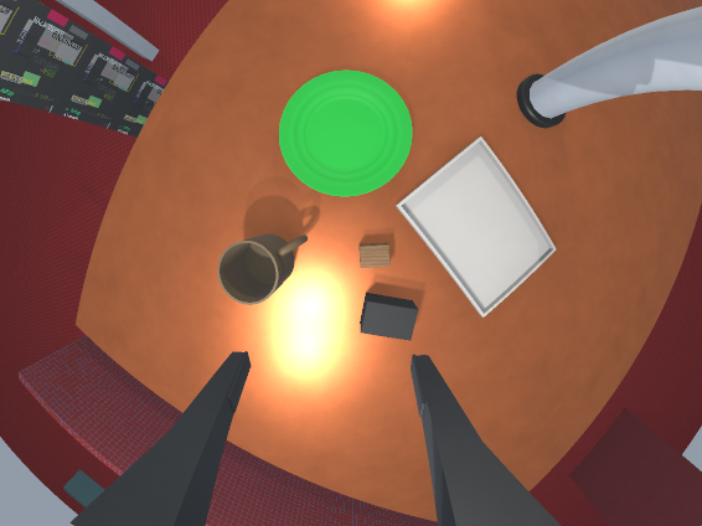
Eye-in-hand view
Quick check: how far is the mug @ (256,267) from the tray @ (479,226) (inches)? Spell it out.
Thirteen inches
Along the viewing direction, how far away is the mug @ (256,267) (inches)? Spell it out.
Eighteen inches
Along the viewing direction, how far away is the box @ (388,316) (inches)? Spell it out.
Sixteen inches
Tell me the distance from the viewpoint to the block @ (373,254). In inches, please. Spell it out.
Seventeen inches
is the plate @ (345,133) more distant from the lens than the spot at pixel (32,135)
Reply YES or NO.
NO
